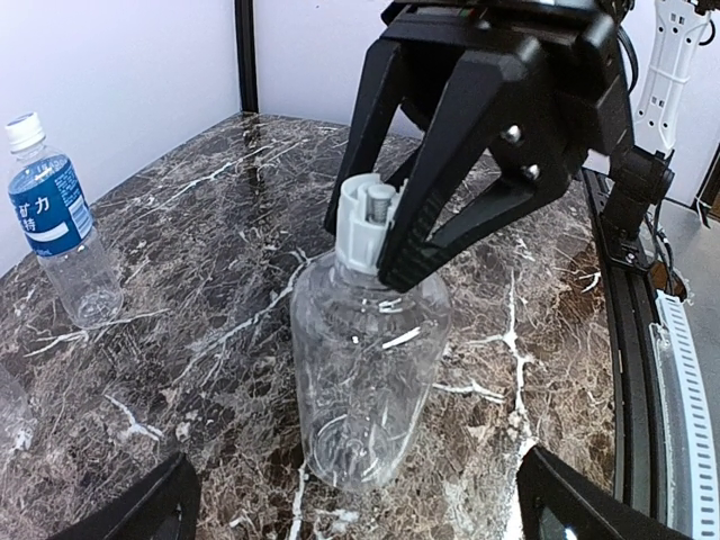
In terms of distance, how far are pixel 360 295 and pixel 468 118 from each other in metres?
0.069

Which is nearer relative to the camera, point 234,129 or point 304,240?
point 304,240

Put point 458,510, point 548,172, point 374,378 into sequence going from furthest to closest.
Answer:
point 458,510 → point 374,378 → point 548,172

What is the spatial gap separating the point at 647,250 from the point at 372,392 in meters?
0.510

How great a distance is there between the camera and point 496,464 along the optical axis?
0.802 ft

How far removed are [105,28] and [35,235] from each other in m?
0.411

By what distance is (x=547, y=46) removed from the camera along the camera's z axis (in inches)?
3.44

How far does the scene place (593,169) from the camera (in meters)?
0.640

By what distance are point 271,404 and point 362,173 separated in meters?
0.208

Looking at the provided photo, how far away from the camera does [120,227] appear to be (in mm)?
446

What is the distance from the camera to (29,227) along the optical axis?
23.6 centimetres

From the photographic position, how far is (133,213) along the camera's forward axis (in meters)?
0.472

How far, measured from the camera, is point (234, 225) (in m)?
0.452

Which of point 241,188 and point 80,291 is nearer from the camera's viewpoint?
point 80,291

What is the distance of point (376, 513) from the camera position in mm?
220

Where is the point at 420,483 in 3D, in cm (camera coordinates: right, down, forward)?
(4.8, 14.6, 23.6)

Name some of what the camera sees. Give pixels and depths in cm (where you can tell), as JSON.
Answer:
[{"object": "unlabelled clear bottle", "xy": [366, 383]}, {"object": "dark marble counter", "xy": [203, 281], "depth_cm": 37.7}]

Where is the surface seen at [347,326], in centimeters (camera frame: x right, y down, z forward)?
(-0.1, 2.0, 13.8)
